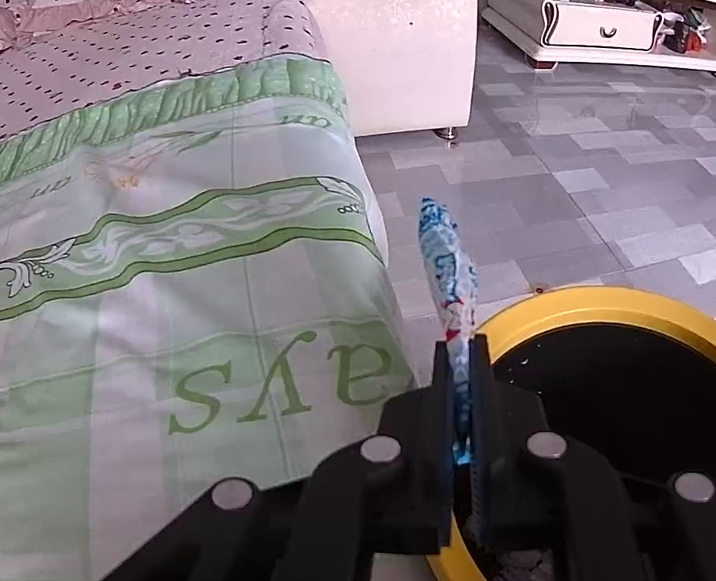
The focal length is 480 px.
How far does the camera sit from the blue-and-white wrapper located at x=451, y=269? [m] approximately 0.129 m
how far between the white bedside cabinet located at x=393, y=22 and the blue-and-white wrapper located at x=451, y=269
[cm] approximately 115.3 cm
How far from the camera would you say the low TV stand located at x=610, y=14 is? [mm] approximately 1533 mm
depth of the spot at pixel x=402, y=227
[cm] approximately 112.0 cm
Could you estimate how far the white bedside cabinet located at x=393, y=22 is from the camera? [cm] approximately 106.7 cm
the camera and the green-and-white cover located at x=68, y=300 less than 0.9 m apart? yes
